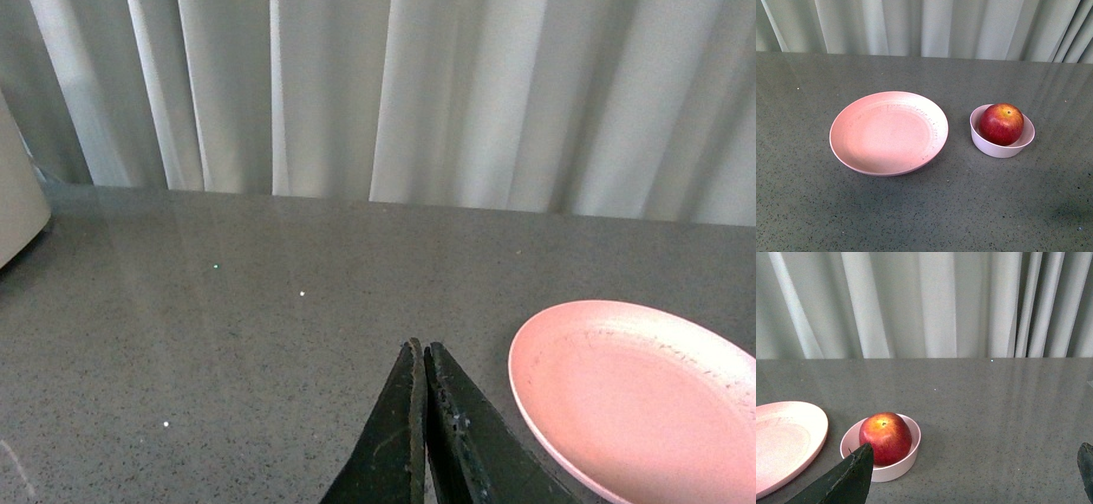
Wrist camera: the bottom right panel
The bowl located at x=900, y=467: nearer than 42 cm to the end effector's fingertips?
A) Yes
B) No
A) Yes
